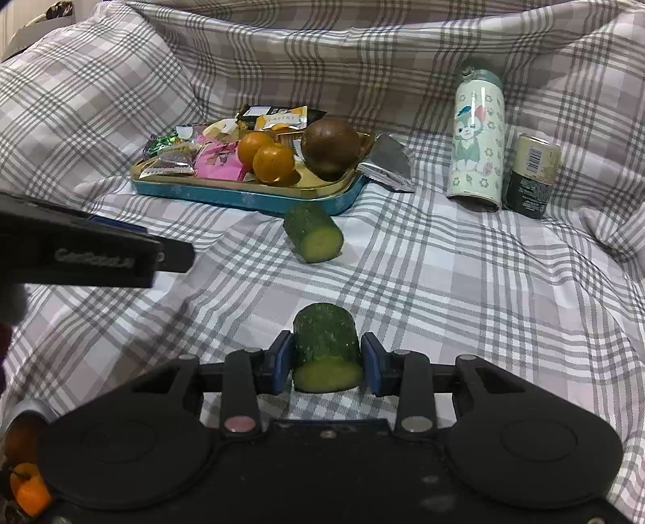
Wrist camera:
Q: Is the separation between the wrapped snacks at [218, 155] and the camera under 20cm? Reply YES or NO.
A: NO
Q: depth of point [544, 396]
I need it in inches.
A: 2.2in
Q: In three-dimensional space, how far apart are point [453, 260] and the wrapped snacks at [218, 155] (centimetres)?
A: 26.3cm
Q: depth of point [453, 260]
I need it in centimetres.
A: 23.5cm
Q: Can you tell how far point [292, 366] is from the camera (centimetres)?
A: 12.2cm
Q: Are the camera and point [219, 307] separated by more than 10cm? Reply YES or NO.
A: YES
